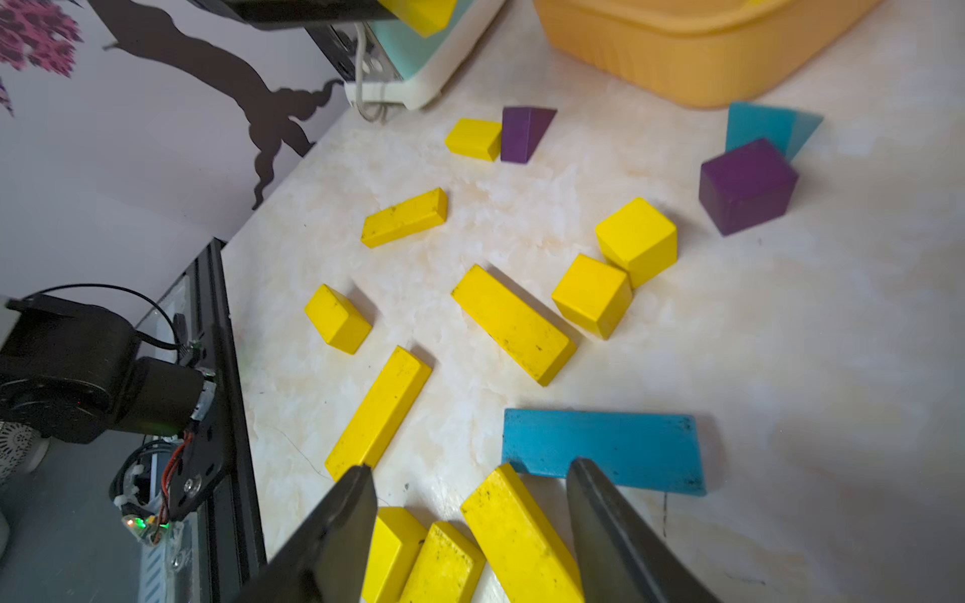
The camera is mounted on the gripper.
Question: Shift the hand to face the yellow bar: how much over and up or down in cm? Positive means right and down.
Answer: 2.2, 7.3

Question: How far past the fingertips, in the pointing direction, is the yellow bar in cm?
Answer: 2.7

